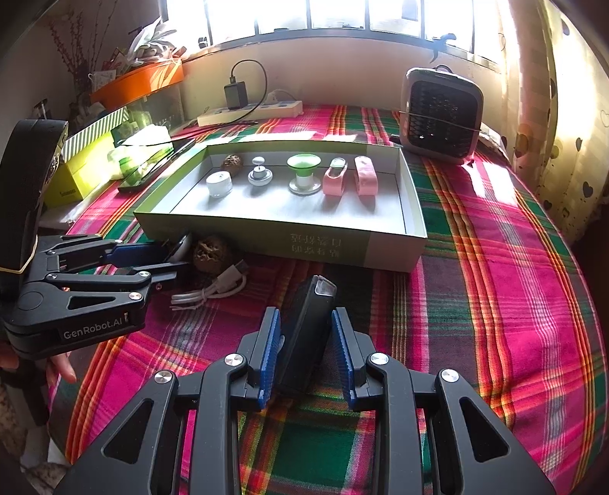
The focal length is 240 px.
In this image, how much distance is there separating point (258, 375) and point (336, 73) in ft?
2.06

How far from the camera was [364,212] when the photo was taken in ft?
0.69

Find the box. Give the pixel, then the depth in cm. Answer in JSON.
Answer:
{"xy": [266, 231], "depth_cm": 15.8}

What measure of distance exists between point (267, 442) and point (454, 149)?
36.9cm

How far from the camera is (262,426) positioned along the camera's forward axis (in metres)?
0.10

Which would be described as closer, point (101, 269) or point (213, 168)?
point (101, 269)

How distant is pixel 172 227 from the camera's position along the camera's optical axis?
0.575ft

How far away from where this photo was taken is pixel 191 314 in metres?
0.15

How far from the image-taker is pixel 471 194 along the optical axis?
0.765 ft

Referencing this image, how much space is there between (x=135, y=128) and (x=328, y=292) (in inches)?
25.98

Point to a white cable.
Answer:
(212, 291)

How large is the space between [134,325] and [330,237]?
124 mm

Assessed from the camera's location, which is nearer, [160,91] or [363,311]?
[363,311]

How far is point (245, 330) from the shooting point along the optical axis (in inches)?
5.45

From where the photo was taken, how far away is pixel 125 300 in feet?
0.29

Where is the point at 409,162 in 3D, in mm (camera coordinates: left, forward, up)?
(-143, 284, 116)

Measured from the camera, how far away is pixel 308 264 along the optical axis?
174 millimetres

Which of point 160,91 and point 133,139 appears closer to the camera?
point 133,139

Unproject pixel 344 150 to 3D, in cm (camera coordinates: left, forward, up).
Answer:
(-4.5, 24.8, 10.9)
